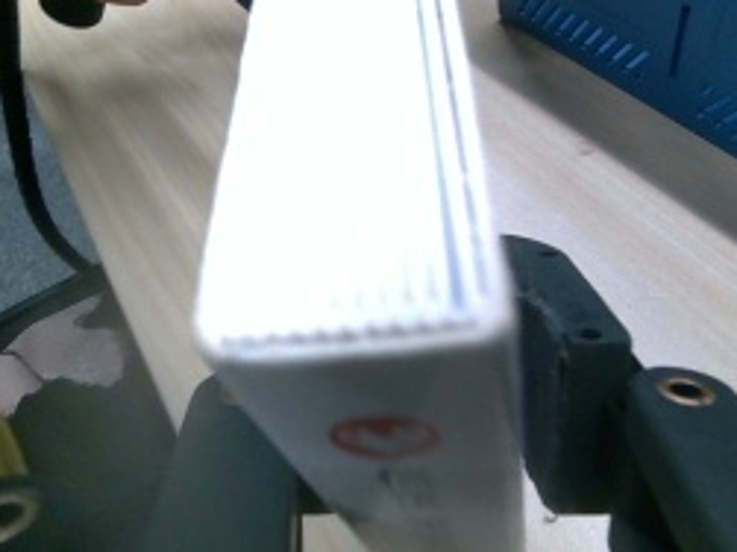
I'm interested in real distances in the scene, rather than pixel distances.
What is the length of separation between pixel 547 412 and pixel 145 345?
0.15m

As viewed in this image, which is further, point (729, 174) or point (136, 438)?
point (136, 438)

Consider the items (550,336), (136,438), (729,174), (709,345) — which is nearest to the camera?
(550,336)

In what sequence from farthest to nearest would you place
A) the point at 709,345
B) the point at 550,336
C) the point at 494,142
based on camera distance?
the point at 494,142, the point at 709,345, the point at 550,336

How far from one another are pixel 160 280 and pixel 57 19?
0.13 metres

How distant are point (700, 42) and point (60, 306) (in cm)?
36.6

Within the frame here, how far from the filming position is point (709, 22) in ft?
0.55

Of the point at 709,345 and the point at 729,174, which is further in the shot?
the point at 729,174

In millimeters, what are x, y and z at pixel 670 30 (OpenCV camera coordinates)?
(88, -71, 181)

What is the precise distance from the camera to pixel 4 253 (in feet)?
4.29

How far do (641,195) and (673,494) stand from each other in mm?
149

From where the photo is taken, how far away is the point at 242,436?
2.55 inches

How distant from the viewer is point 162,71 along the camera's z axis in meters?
0.28

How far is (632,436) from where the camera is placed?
70 millimetres

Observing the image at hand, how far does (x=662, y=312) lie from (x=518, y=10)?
132 millimetres

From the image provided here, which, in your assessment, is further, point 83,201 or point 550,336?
point 83,201

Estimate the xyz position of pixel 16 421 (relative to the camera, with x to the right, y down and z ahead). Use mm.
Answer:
(-135, 55, 246)

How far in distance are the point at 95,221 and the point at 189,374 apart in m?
0.08

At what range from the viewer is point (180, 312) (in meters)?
0.20

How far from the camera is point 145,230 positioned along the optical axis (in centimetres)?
22.6

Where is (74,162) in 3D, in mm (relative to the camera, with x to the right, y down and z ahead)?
(-119, -46, 258)

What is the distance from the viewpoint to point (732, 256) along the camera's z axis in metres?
0.17

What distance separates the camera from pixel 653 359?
16.0 centimetres
